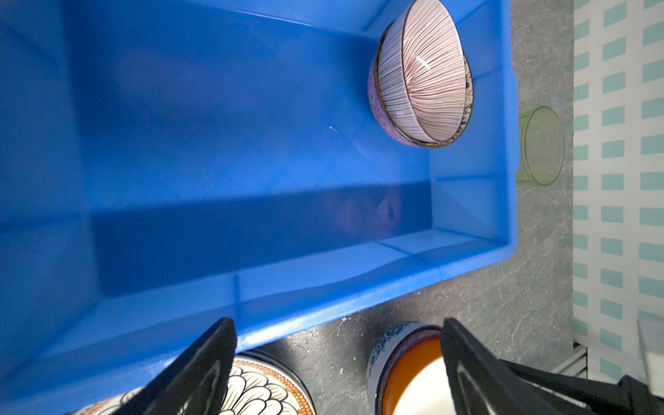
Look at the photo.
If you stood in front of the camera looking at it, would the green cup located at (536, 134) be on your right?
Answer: no
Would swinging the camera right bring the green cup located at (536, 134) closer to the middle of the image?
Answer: yes
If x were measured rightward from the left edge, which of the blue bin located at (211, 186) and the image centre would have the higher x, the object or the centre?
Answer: the centre
